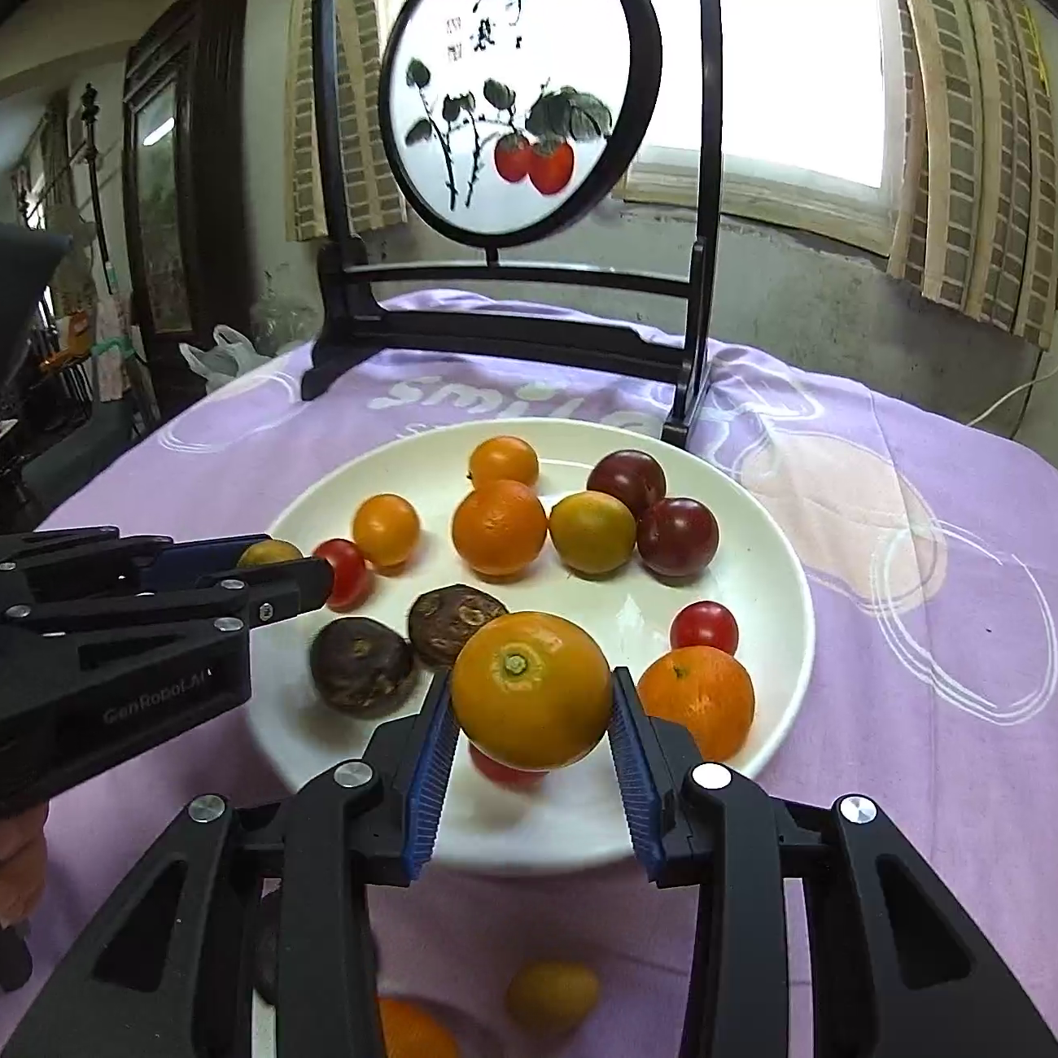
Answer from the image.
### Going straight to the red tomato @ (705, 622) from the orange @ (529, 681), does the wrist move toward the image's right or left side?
right

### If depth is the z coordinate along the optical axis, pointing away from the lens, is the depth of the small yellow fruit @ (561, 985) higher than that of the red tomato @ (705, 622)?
no

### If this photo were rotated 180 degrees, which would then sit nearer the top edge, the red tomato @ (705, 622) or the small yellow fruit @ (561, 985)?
the small yellow fruit

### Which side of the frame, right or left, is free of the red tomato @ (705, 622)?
left

